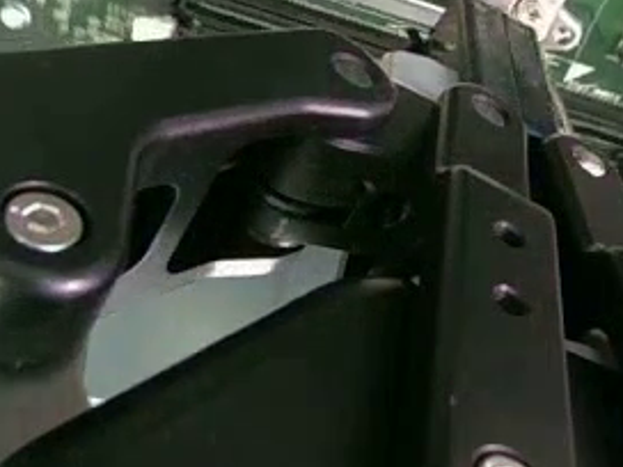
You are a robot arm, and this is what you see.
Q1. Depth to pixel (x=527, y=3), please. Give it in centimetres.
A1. About 23.1 centimetres.

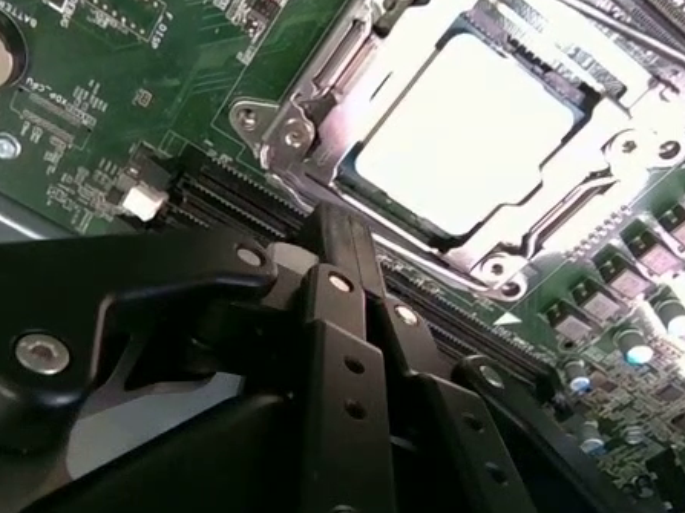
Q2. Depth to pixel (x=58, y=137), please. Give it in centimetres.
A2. About 16.3 centimetres.

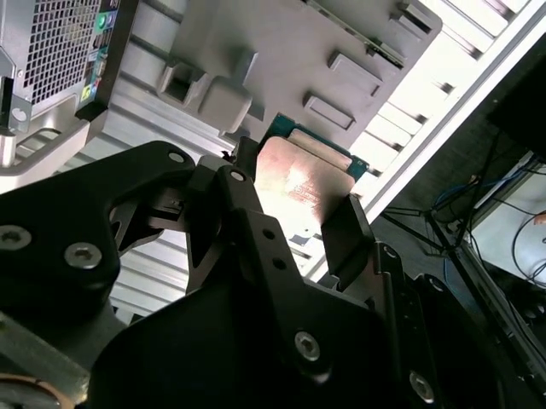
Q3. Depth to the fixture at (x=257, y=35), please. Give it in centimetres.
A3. About 32.6 centimetres.

